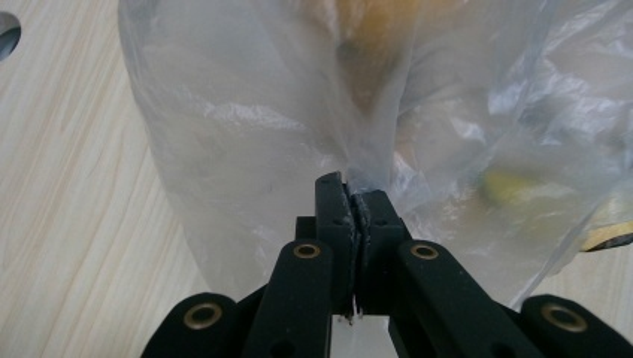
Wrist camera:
[request] Calculate the distance from the bag at (x=260, y=112) to the surface at (x=606, y=55). Roughly is fine. Reply in plain English.
[reply] Straight line: 0.22m.
[request] Given 0.42m, is the surface at (x=264, y=78) nearer the camera than that? Write 1 for yes and 0 for no.
[reply] 1
[request] Is the surface at (x=241, y=258) nearer to the camera than the surface at (x=423, y=263), or the other way round? Reply in plain English.
[reply] That would be the surface at (x=423, y=263).
[request] From where this photo was taken, how far away is the surface at (x=606, y=55)? Roughly is fine. Reply in plain English.
[reply] 0.20m or so.
[request] the depth at the bag at (x=260, y=112)? Roughly is fine. Reply in plain English.
[reply] The camera is 0.22m from the bag at (x=260, y=112).
[request] The surface at (x=93, y=38) is it farther from camera than the surface at (x=612, y=21)? Write 1 for yes and 0 for no.
[reply] 1
[request] Guess how far the surface at (x=406, y=279) is from the lens. Roughly is fine. Reply in plain English.
[reply] 0.07m.
